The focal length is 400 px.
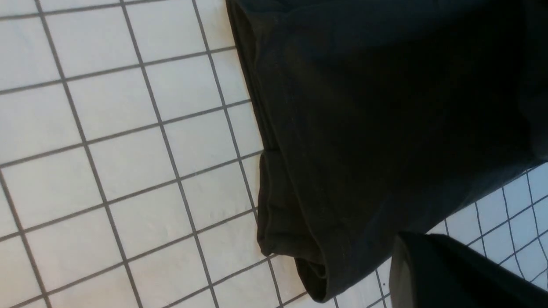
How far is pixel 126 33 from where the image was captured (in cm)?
25.3

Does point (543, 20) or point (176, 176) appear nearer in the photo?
point (176, 176)

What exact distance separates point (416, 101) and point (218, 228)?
7.79 inches

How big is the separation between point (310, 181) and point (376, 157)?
6.5 centimetres

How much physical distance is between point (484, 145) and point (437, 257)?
0.30 metres

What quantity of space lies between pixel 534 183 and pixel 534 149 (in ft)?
0.30

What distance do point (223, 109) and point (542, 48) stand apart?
0.978 feet

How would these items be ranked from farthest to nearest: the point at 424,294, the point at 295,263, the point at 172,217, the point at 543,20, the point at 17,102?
the point at 543,20
the point at 295,263
the point at 172,217
the point at 17,102
the point at 424,294

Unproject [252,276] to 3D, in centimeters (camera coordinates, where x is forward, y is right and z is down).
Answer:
(29.2, -1.6, 9.1)

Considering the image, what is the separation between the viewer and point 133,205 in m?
0.25

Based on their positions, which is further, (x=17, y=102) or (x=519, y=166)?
(x=519, y=166)

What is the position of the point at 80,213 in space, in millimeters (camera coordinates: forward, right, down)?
(240, -116, 36)

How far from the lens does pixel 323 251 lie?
0.892ft

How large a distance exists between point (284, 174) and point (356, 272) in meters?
0.09

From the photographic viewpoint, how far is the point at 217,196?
28.1cm

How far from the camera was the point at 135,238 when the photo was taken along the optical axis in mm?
255

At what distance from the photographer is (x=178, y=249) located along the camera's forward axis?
0.877ft

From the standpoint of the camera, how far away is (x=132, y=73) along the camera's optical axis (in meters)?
0.25

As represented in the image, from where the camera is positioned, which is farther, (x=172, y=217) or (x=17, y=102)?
(x=172, y=217)

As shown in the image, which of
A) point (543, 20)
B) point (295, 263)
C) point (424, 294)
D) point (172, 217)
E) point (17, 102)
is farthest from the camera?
point (543, 20)

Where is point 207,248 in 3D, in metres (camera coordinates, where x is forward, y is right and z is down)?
(0.277, -0.047, 0.067)

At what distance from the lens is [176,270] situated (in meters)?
0.27

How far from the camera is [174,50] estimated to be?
0.877 feet
